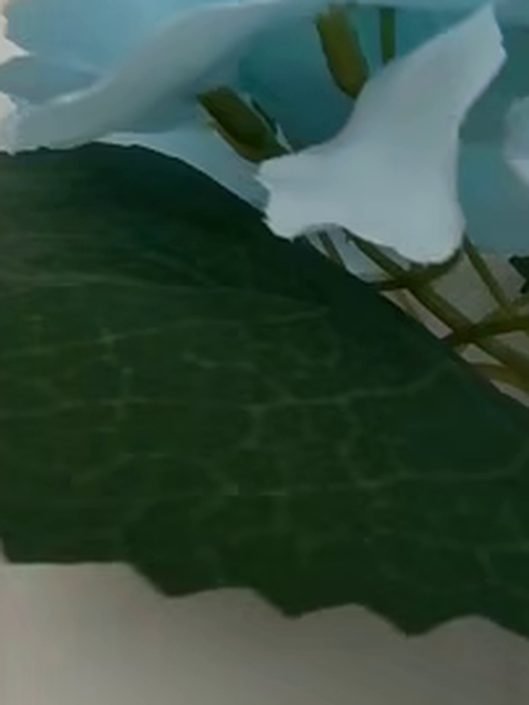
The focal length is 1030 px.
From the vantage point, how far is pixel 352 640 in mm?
172

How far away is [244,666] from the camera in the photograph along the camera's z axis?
171 millimetres

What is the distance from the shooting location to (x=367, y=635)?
0.564ft

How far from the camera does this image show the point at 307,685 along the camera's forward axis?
17.1cm

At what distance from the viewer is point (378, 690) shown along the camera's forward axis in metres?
0.171

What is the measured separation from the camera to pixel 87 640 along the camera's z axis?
0.170 m
